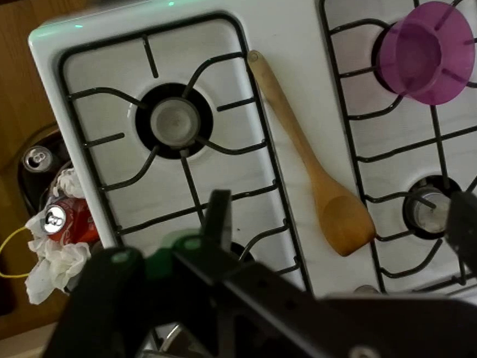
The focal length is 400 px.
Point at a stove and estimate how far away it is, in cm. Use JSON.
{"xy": [174, 133], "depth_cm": 52.4}
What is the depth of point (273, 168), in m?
0.55
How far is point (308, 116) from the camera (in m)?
0.54
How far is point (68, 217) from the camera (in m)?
0.74
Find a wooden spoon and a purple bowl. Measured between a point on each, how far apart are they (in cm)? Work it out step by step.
Wooden spoon: at (347, 227), depth ≈ 55.7 cm
Purple bowl: at (427, 49), depth ≈ 53.2 cm
Gap in the image plane ≈ 25.9 cm
Depth gap = 55.7 − 53.2 = 2.5 cm
Straight-line distance = √(gap in the image plane² + depth gap²) = √(25.9² + 2.5²) = 26.0 cm
